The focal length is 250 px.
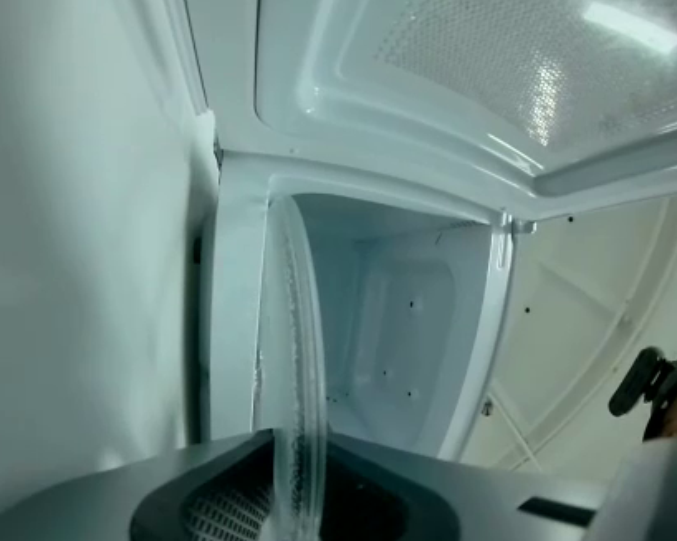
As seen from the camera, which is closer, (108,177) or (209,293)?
(108,177)

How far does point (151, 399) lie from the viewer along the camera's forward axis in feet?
0.28

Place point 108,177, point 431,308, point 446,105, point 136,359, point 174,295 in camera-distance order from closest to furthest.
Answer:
1. point 108,177
2. point 136,359
3. point 446,105
4. point 174,295
5. point 431,308

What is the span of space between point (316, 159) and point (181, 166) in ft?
0.24

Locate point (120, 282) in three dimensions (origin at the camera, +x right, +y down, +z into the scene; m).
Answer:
(-0.073, 0.002, 0.065)

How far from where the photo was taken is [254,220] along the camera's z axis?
0.442ft

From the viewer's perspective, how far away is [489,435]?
7.364 ft

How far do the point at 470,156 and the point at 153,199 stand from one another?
15.0 cm

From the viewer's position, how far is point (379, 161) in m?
0.13

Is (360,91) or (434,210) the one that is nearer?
(360,91)

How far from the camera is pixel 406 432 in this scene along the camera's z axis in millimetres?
256

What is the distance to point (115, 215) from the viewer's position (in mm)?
60

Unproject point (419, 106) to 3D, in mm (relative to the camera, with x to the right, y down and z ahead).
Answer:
(36, -70, 100)

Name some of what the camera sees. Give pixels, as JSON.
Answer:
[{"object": "plate", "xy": [293, 379]}]

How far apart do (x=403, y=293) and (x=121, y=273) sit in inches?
12.38

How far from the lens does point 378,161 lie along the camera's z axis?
0.13m

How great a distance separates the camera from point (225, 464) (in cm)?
6.1

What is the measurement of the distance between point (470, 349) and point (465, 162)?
144 mm
